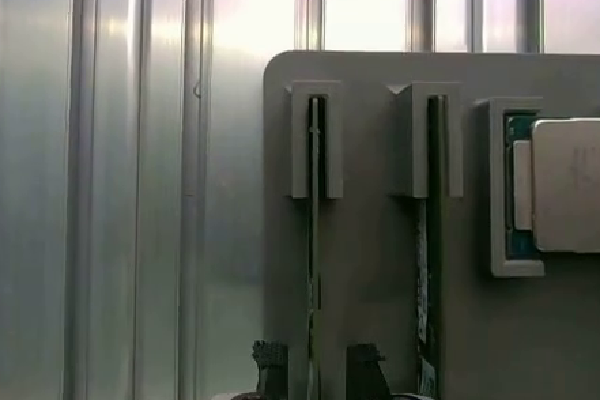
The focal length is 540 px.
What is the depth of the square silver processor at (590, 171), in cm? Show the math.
Physical size ≈ 4.3 cm
Endpoints: (590, 119), (590, 252)
Size in pixels = 252 − 119 = 133 px
Depth = focal length × physical size / size in pixels = 540 × 4.3 / 133 = 17.5 cm
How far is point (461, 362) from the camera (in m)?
0.18
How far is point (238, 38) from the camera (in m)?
0.19
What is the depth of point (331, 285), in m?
0.18
